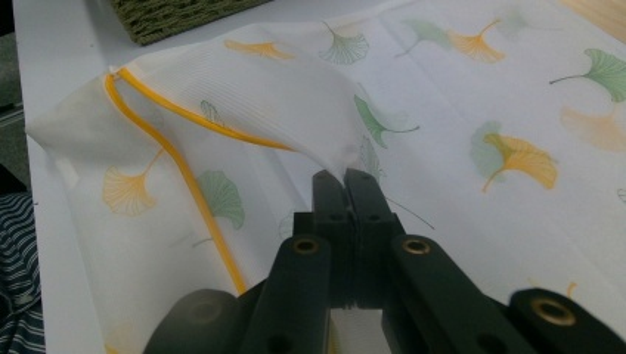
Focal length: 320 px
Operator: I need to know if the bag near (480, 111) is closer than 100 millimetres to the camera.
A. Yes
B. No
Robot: B. No
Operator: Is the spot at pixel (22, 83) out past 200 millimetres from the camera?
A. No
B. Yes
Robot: B. Yes
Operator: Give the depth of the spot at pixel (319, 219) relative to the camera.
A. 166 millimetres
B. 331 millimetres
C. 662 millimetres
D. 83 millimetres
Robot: D. 83 millimetres
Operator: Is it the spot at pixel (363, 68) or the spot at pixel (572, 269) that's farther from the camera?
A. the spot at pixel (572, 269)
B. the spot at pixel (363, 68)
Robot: B. the spot at pixel (363, 68)
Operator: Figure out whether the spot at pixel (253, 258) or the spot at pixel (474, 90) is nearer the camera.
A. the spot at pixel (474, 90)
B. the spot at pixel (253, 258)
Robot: B. the spot at pixel (253, 258)
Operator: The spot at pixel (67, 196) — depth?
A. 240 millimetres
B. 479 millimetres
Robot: A. 240 millimetres
